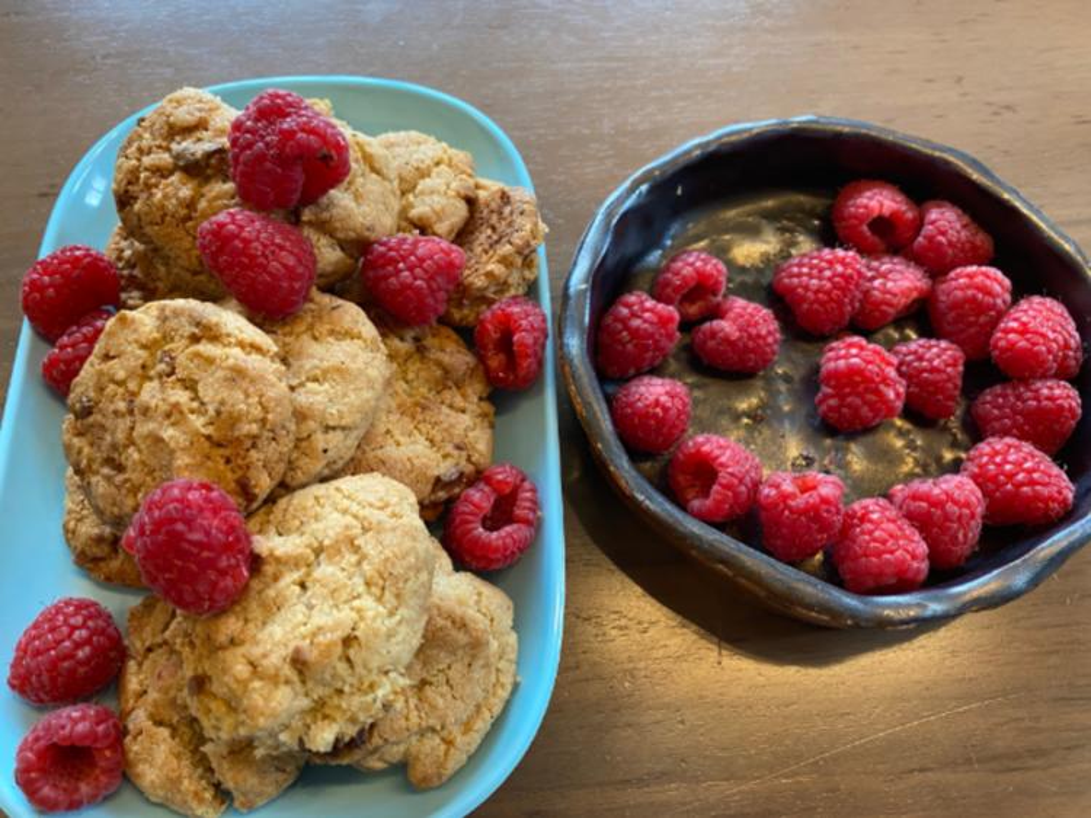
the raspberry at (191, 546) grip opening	0.8 inches
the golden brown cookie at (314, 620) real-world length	2.2 inches
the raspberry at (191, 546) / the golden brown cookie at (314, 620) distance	1.0 inches
